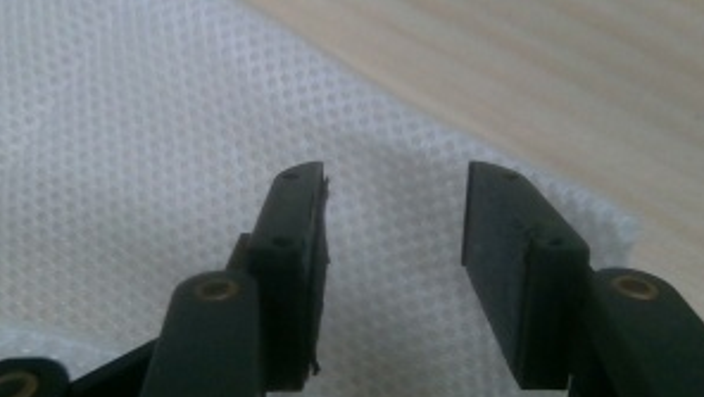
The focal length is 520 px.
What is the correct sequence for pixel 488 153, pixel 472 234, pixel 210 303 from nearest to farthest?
pixel 210 303 < pixel 472 234 < pixel 488 153

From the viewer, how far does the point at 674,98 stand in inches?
5.29

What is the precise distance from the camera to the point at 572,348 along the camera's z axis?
0.073 m

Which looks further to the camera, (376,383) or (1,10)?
(1,10)

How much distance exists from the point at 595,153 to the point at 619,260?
0.123 feet

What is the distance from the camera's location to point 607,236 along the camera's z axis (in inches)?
4.18

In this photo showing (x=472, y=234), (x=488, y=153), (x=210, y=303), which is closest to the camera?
(x=210, y=303)

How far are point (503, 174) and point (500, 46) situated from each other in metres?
0.061

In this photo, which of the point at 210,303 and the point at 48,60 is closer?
the point at 210,303

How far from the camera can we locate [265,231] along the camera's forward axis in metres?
0.076

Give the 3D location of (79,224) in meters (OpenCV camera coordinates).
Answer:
(-0.072, 0.007, 0.137)

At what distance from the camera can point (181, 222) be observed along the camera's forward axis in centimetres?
13.3

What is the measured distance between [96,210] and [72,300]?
0.025 metres

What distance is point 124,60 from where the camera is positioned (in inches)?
5.62

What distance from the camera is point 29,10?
0.148 metres

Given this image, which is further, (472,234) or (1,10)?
(1,10)

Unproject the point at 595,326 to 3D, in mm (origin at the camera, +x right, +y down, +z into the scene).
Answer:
(30, 16, 64)

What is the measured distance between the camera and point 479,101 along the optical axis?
5.32 inches

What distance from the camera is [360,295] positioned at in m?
0.110

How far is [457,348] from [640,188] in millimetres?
68

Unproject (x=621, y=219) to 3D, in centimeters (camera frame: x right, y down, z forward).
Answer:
(5.8, 0.4, 11.1)

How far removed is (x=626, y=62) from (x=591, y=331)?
9.9 centimetres
